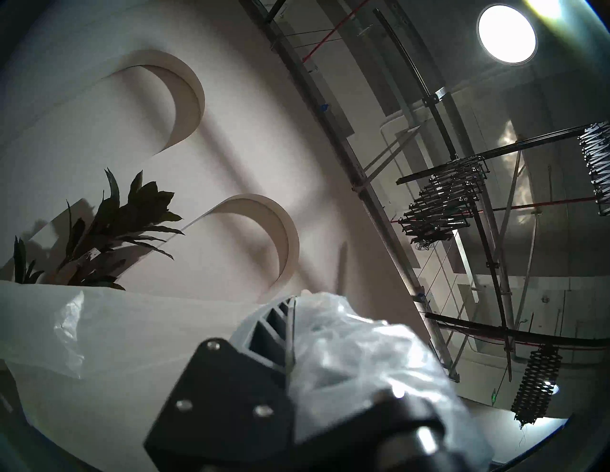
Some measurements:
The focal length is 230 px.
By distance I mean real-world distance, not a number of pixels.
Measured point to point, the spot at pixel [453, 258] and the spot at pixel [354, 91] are 371 centimetres apart.
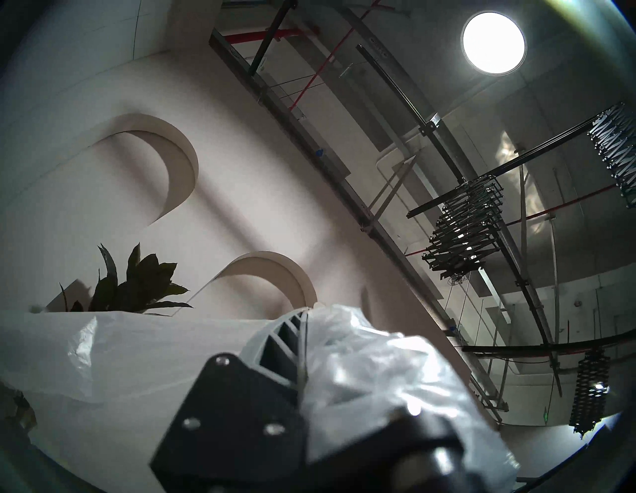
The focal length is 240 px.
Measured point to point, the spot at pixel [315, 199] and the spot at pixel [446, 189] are 255 centimetres apart.
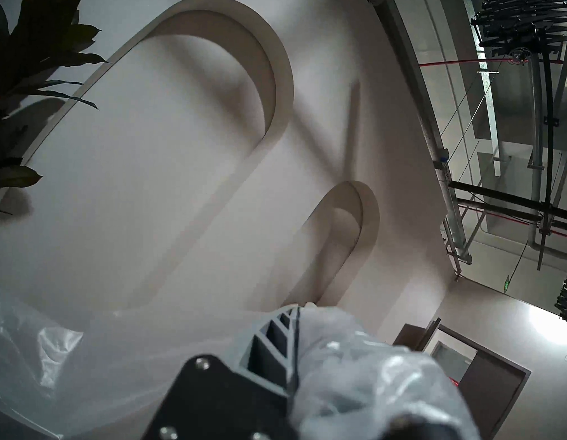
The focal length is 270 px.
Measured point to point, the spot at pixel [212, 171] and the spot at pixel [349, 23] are 123 centimetres apart.
